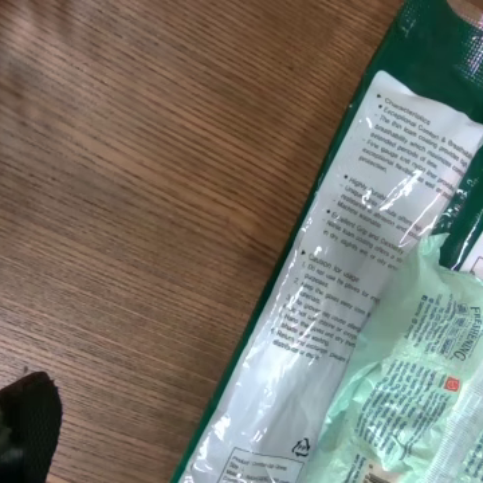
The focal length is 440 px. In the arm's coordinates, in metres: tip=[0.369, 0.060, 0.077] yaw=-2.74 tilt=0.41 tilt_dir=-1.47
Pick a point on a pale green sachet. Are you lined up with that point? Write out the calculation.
Pale green sachet: pixel (454, 334)
Spot straight below the gripper: (258, 309)
Offset right in the picture ≈ 0.065 m
Offset up in the picture ≈ 0.000 m
Picture right, in the arm's axes = (cos(yaw), sin(yaw)) = (cos(-2.74), sin(-2.74)) = (-0.920, -0.391)
Picture up, in the arm's axes = (-sin(yaw), cos(yaw)) = (0.391, -0.920)
Move = offset right × picture right + offset up × picture up = 0.065 × (-0.920, -0.391) + 0.000 × (0.391, -0.920) = (-0.060, -0.025) m
Target = tip + move = (0.369, 0.060) + (-0.060, -0.025) = (0.309, 0.035) m
Length of the move = √((-0.060)² + (-0.025)²) = 0.065 m
Lined up (within 0.02 m)? 0.065 ≥ 0.02, so no
